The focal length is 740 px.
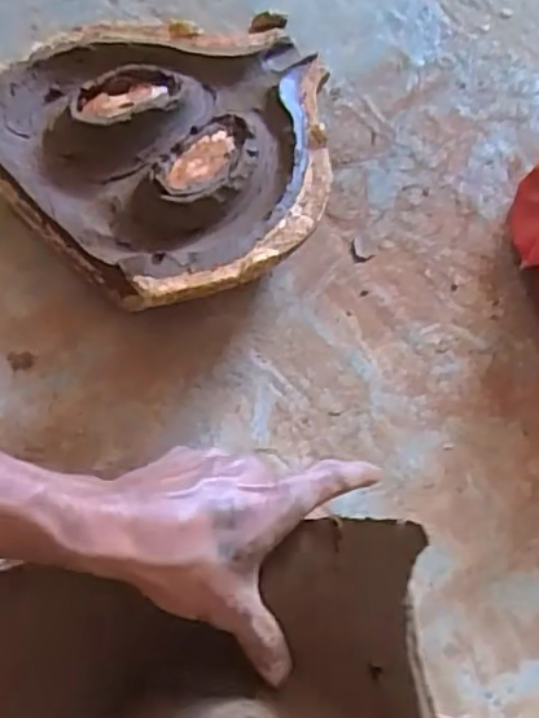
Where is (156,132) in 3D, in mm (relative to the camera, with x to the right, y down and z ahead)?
(-87, -173, 565)

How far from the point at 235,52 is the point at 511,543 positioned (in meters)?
0.435

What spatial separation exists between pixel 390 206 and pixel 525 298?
128 millimetres

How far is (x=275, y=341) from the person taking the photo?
0.547 m

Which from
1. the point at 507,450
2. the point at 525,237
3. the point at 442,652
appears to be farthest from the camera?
the point at 525,237

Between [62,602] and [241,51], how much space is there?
0.452 m

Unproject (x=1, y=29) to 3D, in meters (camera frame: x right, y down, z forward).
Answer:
(-0.240, -0.295, 0.658)

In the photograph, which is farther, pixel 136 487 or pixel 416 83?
pixel 416 83

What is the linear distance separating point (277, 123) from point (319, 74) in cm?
5.6

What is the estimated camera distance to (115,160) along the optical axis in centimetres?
56.2

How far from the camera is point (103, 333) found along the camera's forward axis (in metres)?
0.543

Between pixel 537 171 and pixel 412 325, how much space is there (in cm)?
15.3

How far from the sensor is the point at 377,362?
539 millimetres

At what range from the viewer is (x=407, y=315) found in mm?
560

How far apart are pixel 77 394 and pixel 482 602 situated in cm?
30.5

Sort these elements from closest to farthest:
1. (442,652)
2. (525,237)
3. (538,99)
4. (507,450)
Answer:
1. (442,652)
2. (507,450)
3. (525,237)
4. (538,99)

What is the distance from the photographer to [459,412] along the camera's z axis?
0.525 m

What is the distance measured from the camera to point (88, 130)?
561mm

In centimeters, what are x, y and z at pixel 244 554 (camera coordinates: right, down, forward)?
(-1.3, 9.7, 36.5)

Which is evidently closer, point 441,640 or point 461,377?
point 441,640

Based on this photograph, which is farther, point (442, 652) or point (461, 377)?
point (461, 377)

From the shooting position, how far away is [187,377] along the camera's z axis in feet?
1.745

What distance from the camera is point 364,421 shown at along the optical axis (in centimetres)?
52.0
